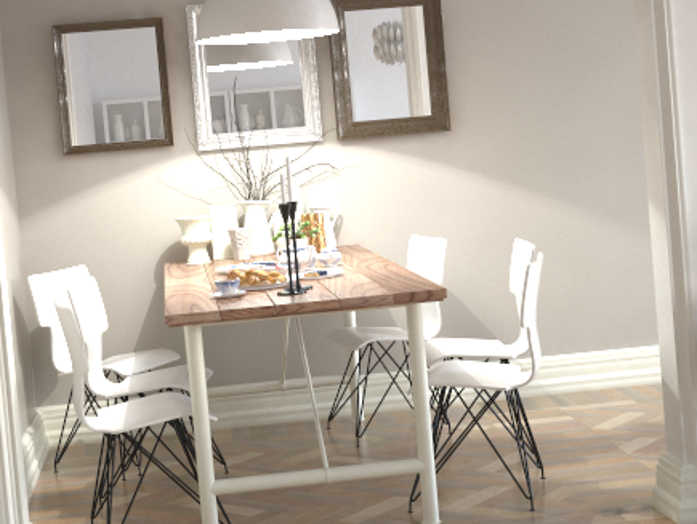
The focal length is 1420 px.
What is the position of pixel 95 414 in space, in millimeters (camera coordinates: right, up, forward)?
(-1043, -625, 5859)

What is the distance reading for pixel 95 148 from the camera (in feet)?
20.0

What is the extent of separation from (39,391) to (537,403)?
2166 mm

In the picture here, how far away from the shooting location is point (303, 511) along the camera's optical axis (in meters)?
4.76

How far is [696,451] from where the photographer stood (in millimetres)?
4302

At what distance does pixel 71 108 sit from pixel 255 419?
1.57 m

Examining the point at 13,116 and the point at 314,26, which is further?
the point at 13,116

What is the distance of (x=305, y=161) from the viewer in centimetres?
623

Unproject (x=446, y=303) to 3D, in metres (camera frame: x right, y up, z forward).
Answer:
(0.43, -0.18, 6.36)

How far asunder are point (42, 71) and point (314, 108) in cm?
119

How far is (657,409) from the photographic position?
19.4ft

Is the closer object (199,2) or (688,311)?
(688,311)

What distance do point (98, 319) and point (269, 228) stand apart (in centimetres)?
109

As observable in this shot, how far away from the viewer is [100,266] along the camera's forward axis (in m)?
6.15

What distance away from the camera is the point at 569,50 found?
20.8ft

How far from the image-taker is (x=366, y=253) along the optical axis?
18.9 ft

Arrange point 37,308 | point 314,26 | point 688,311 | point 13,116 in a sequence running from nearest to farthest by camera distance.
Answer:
point 688,311, point 314,26, point 37,308, point 13,116

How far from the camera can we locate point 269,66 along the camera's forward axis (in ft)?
20.2

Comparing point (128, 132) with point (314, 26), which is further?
point (128, 132)

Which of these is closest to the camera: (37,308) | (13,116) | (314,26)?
(314,26)

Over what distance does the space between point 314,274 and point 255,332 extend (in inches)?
54.0

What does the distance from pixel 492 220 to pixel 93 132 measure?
1.80m

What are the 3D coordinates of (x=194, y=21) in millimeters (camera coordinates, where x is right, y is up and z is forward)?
(-665, 1039, 6087)
